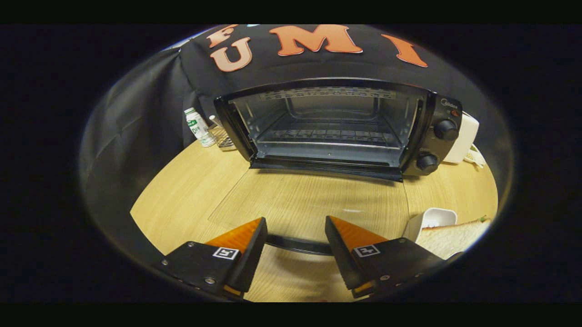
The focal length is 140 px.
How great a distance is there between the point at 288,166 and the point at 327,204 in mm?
105

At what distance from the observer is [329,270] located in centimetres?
10.6

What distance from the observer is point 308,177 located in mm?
234

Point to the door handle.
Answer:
(298, 245)

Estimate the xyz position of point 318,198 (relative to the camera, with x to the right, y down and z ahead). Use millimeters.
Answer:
(86, 38, 196)

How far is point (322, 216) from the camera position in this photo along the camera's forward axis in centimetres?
17.0

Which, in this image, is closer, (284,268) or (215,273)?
(215,273)

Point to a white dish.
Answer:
(431, 220)

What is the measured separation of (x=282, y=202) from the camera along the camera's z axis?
8.42 inches

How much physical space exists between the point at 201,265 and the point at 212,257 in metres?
0.010

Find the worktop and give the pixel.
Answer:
(182,200)

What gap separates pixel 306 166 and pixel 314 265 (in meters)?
0.171

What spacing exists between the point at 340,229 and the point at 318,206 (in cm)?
8.9

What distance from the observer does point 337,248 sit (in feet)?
0.267

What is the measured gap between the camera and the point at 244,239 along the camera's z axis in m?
0.100

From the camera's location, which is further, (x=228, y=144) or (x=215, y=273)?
(x=228, y=144)

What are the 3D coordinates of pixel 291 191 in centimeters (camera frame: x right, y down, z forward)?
(4.5, 2.9, 22.4)

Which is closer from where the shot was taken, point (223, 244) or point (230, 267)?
point (230, 267)

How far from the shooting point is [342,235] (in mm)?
87

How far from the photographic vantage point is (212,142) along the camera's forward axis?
1.727 feet
